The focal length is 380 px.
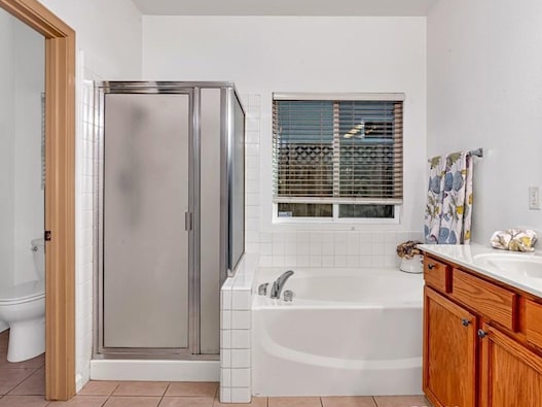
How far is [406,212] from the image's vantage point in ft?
10.4

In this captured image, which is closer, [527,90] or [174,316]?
[527,90]

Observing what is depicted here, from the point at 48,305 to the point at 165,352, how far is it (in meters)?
0.71

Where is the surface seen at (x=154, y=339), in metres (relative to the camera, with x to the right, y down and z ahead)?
(-0.71, 0.83, 2.28)

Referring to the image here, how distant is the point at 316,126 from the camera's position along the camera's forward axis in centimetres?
319

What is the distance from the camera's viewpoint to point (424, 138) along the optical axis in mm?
3152

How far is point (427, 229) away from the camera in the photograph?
282 centimetres

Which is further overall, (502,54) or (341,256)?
(341,256)

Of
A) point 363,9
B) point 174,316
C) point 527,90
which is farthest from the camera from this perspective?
point 363,9

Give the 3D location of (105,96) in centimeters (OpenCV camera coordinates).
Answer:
(-101, -65, 226)

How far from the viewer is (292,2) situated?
2.87 meters

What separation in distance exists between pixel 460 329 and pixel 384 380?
0.76 meters

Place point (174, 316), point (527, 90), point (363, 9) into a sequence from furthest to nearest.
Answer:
1. point (363, 9)
2. point (174, 316)
3. point (527, 90)

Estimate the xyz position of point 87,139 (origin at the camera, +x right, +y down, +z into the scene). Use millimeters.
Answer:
(-1074, -374, 2178)

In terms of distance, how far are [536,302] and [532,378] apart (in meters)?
0.23

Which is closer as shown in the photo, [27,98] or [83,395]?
[83,395]

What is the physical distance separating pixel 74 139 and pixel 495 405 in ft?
7.34

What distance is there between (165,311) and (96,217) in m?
0.71

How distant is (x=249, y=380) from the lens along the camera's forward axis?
6.61ft

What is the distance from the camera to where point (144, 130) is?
7.41ft

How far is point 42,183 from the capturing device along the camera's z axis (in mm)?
3095

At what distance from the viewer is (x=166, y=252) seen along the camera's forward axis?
2.28 m

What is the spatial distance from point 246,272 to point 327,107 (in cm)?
162
